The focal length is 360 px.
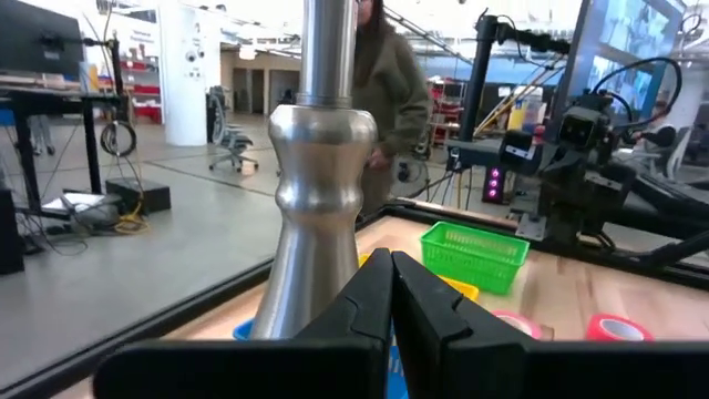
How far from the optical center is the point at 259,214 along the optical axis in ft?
9.798

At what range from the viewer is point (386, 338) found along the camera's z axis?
0.063m

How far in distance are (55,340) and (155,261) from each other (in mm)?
721

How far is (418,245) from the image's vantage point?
543 mm

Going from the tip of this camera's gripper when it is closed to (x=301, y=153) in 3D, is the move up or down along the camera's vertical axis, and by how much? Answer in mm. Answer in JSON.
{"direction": "up", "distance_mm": 34}

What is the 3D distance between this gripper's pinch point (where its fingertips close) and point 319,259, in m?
0.026

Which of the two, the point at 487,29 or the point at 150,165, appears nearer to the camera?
the point at 487,29

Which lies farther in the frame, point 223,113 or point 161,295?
point 223,113

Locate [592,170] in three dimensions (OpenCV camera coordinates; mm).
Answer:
(341, -47, 517)

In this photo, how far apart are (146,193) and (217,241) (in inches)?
40.62

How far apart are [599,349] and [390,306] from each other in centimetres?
4.5

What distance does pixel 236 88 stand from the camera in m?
4.994

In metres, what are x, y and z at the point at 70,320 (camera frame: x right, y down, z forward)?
(-1.380, 0.568, 1.704)

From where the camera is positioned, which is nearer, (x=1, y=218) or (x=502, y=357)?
(x=502, y=357)

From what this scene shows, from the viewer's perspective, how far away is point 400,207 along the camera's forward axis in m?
0.704

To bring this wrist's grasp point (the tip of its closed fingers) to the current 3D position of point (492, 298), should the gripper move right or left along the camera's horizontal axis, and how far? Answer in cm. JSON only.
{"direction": "right", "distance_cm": 15.7}

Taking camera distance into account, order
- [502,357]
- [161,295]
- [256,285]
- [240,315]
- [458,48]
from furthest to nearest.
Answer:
[458,48] → [161,295] → [256,285] → [240,315] → [502,357]

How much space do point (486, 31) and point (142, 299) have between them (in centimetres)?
197.9

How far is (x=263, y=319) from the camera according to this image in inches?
4.98

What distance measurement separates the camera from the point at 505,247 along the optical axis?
503 millimetres

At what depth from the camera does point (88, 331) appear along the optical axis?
1629 mm

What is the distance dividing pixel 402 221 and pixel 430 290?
566 mm

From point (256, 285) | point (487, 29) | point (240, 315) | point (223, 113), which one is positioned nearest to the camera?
point (240, 315)

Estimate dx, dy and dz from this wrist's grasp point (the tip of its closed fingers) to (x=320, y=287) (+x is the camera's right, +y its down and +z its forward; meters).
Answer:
(-0.023, 0.010, 0.012)

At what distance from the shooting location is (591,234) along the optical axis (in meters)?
0.606

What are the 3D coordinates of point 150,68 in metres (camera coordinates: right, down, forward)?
(-2.748, -1.781, 4.706)

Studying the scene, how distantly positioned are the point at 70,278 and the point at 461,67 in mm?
3892
